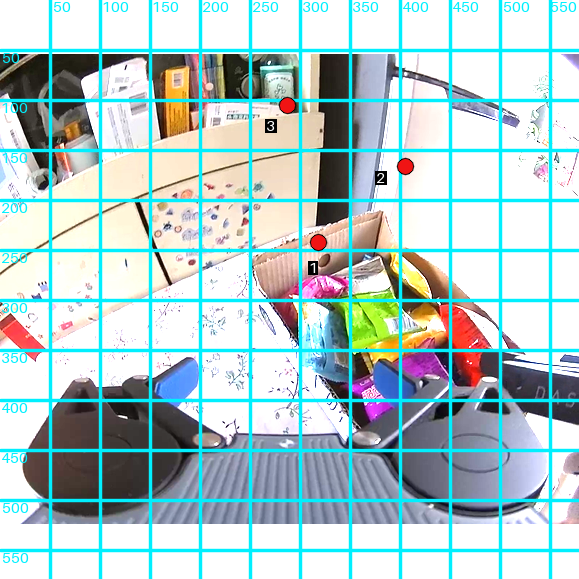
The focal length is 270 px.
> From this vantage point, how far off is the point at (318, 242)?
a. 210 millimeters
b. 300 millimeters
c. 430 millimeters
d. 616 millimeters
b.
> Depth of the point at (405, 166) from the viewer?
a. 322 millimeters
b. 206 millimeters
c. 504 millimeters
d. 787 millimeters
a.
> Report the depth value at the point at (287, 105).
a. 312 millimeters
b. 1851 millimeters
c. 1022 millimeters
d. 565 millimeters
a.
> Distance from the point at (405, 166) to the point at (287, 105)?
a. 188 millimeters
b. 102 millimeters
a.
